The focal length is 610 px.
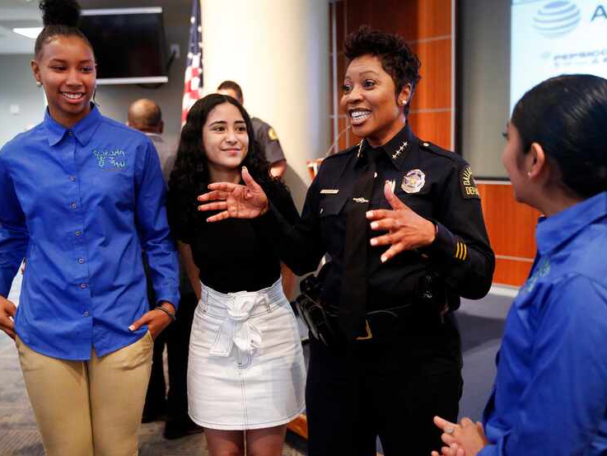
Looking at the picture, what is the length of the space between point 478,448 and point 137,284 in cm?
103

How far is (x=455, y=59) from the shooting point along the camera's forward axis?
16.5 ft

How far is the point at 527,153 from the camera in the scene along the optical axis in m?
0.97

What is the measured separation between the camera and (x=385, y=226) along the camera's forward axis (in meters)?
1.22

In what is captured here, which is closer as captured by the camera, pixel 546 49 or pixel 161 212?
pixel 161 212

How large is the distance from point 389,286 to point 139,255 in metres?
0.74

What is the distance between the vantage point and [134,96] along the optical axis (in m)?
6.50

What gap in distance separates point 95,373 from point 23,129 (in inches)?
387

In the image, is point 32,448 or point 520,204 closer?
point 32,448

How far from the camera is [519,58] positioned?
473cm

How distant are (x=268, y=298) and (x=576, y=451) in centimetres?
113

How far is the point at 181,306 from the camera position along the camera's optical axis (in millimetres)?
2744

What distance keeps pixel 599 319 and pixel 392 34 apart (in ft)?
3.23

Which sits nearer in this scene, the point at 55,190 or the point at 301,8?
the point at 55,190

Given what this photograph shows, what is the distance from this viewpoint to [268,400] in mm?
1844

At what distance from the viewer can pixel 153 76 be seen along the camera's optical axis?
597 cm

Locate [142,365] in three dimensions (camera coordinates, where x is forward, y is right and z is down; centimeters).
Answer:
(171, -45, 39)

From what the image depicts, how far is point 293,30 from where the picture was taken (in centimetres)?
348

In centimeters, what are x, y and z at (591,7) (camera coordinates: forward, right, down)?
(428, 205, -157)

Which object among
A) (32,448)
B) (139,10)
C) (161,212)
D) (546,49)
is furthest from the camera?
(139,10)

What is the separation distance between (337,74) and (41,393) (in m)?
4.95

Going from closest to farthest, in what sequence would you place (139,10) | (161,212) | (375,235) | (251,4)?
1. (375,235)
2. (161,212)
3. (251,4)
4. (139,10)

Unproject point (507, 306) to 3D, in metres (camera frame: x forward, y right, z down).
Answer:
(4.37, 1.48, 0.57)
